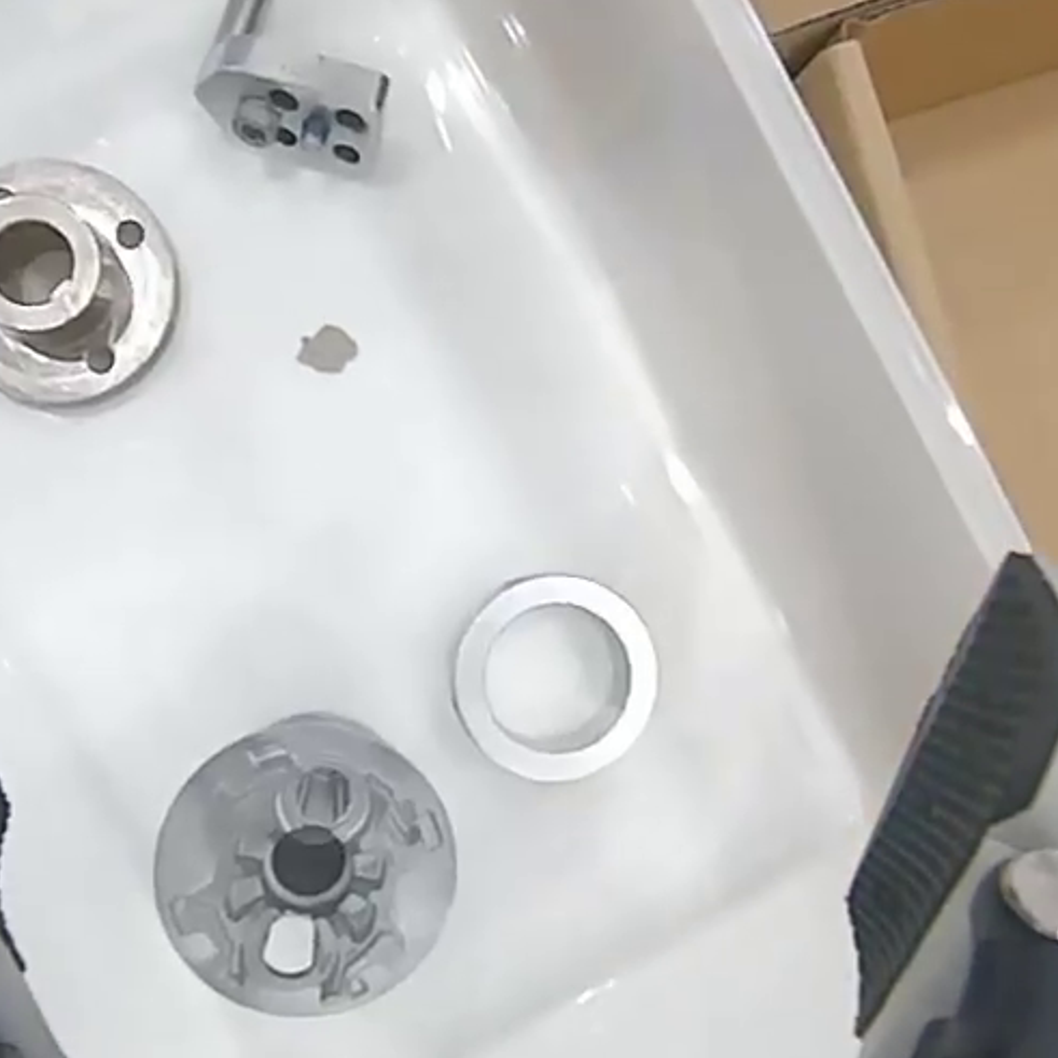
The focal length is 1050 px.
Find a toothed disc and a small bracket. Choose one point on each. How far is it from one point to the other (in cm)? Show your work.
Toothed disc: at (309, 873), depth ≈ 20.1 cm
Small bracket: at (298, 87), depth ≈ 24.0 cm
Offset across the image ≈ 16.9 cm
Depth offset = 24.0 - 20.1 = 3.9 cm
Straight-line distance = √(offset across the image² + depth offset²) = √(16.9² + 3.9²) = 17.3 cm
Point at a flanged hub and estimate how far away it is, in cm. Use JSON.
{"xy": [48, 281], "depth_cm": 23.1}
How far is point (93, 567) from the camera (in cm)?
24.7
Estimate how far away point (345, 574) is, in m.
0.255
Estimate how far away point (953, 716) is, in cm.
9.4
